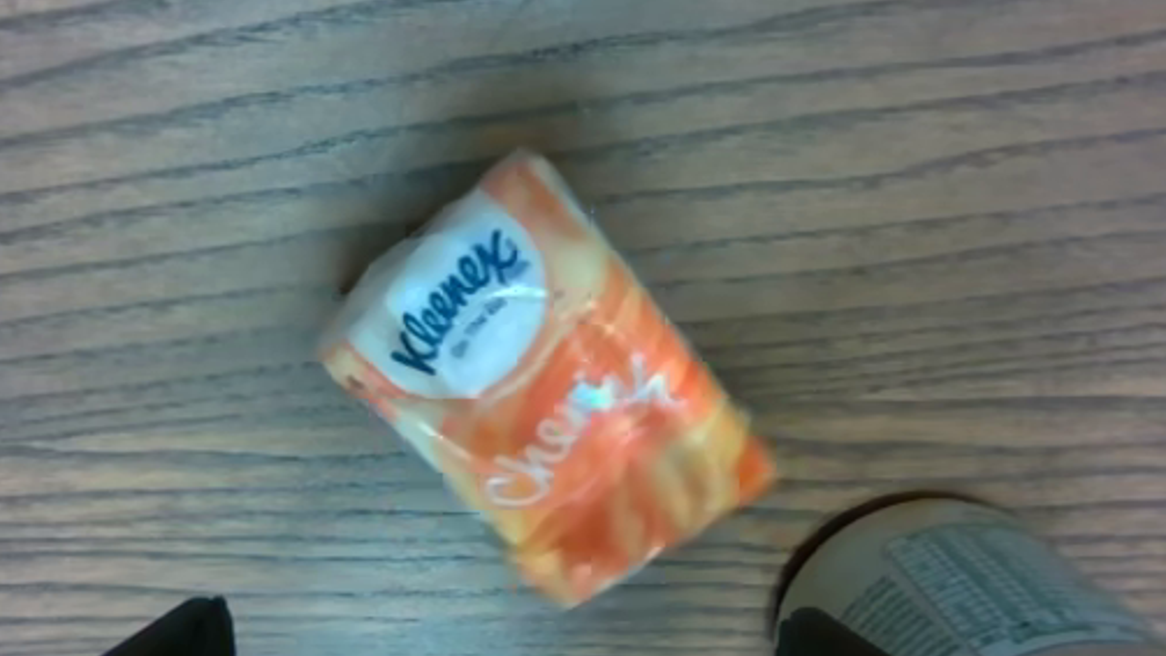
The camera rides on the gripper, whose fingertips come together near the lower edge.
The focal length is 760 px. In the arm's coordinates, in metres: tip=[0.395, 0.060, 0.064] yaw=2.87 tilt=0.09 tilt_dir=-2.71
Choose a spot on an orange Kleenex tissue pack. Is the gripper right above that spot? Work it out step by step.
Orange Kleenex tissue pack: pixel (552, 381)
Where the gripper would land: (493, 476)
Gap right in the picture ≈ 0.010 m
Gap up in the picture ≈ 0.019 m
Picture right, in the arm's axes = (cos(yaw), sin(yaw)) = (cos(2.87), sin(2.87)) = (-0.963, 0.268)
Picture up, in the arm's axes = (-sin(yaw), cos(yaw)) = (-0.268, -0.963)
Move = gap right × picture right + gap up × picture up = 0.010 × (-0.963, 0.268) + 0.019 × (-0.268, -0.963) = (-0.015, -0.016) m
Target = tip + move = (0.395, 0.060) + (-0.015, -0.016) = (0.380, 0.044) m
Distance to move = √((-0.015)² + (-0.016)²) = 0.022 m
Lined up (within 0.02 m)? 0.022 ≥ 0.02, so no
